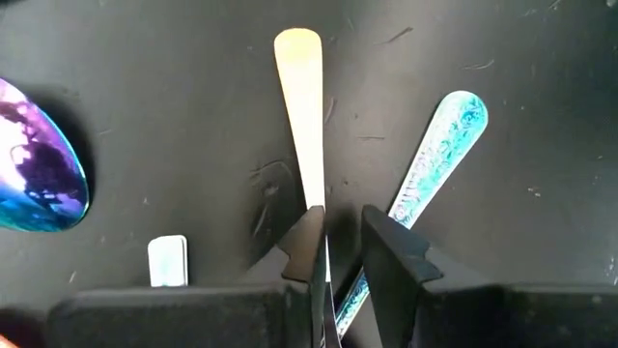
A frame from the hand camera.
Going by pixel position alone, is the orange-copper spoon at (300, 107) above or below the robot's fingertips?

above

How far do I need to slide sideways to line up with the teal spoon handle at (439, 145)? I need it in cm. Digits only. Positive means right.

4

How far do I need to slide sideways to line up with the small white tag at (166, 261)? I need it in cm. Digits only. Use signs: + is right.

-6

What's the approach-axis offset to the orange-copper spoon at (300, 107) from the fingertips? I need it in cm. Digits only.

2

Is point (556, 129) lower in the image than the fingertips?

no

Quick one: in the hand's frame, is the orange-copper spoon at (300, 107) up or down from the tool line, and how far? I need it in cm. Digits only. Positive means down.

-4

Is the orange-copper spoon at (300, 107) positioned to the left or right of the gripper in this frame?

left

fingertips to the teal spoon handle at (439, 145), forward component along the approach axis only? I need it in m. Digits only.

0.02

